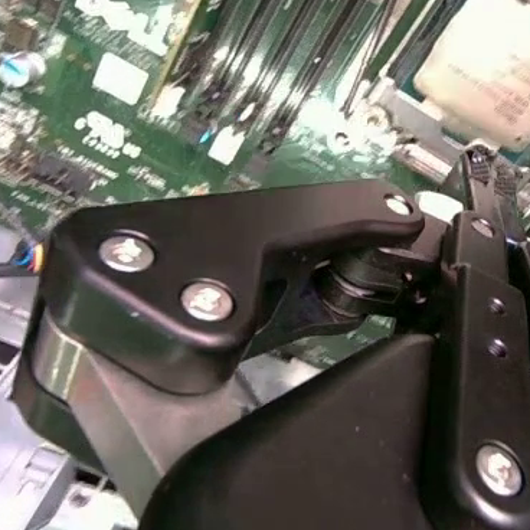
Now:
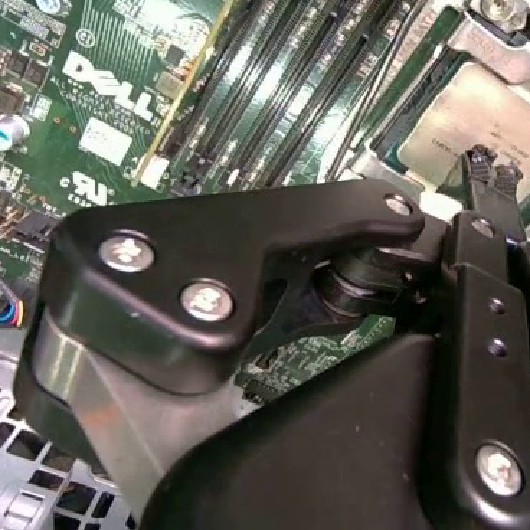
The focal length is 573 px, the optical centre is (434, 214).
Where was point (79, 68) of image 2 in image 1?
[93, 1]
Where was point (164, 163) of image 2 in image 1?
[179, 92]
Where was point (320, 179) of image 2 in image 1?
[336, 111]
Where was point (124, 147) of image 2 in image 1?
[139, 85]
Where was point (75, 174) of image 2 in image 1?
[91, 115]
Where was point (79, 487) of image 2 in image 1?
hidden
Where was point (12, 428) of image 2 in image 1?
hidden
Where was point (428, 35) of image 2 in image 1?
out of view
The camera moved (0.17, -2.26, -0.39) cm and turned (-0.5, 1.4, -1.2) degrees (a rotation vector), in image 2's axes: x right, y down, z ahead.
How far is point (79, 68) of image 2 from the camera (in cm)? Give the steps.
Same point in image 1: (93, 1)
Lens distortion: small
Without the rotation = (93, 1) rotated by (0.5, -1.4, 1.2) degrees = (77, -15)
Disparity in y = -15 - 68 = -83 px
Pixels from centre = -15 - 214 = -229 px
Depth = (focal length · move down - pixels from centre · move ahead) / disparity = (573 · (-2.26) - (-229) · (-0.39)) / (-83) = (-1294.98 - 89.31) / (-83) = -1384.29 / (-83) = 16.7 cm
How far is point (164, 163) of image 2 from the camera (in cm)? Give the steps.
Same point in image 1: (179, 92)
Lens distortion: small
Without the rotation = (179, 92) rotated by (0.5, -1.4, 1.2) degrees = (164, 80)
Disparity in y = 80 - 163 = -83 px
Pixels from centre = 80 - 214 = -134 px
Depth = (focal length · move down - pixels from centre · move ahead) / disparity = (573 · (-2.26) - (-134) · (-0.39)) / (-83) = (-1294.98 - 52.26) / (-83) = -1347.24 / (-83) = 16.2 cm
